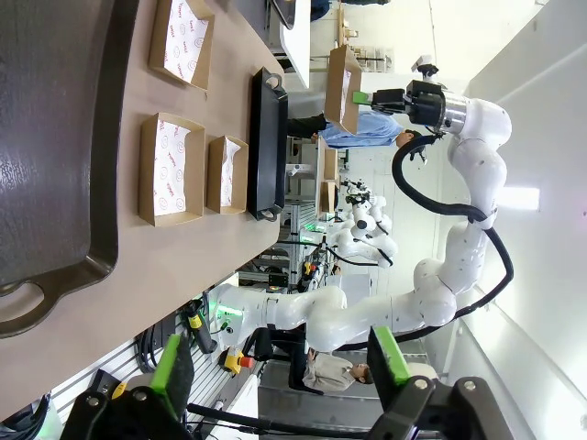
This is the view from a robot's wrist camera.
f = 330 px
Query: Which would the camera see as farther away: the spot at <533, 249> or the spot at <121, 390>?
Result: the spot at <533, 249>
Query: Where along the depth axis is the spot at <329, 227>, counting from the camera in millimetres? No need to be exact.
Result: Approximately 3031 millimeters.
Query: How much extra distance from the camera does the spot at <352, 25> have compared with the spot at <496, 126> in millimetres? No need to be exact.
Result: It's 3673 millimeters farther away.
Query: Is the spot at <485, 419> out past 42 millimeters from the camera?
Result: yep
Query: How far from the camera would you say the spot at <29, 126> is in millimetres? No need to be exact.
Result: It's roughly 213 millimeters from the lens.
